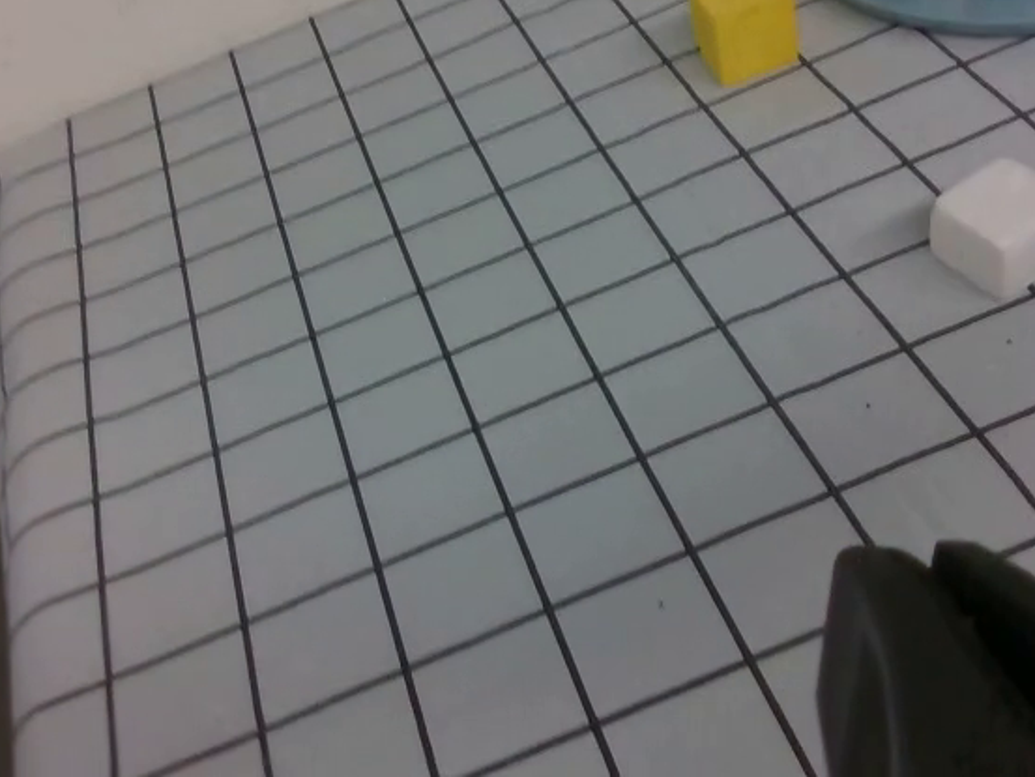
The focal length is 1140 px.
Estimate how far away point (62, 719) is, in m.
0.37
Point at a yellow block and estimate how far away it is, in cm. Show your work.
Position in the image: (745, 27)
Edge pixels: (697, 37), (794, 2)
Span in the image = √((794 - 697)² + (37 - 2)²) = 103 px
Actual span ≈ 4.3 cm
Distance = focal length × actual span / span in the image = 1140 × 4.3 / 103 = 47.6 cm
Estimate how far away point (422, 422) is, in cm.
41.6
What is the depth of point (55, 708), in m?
0.37
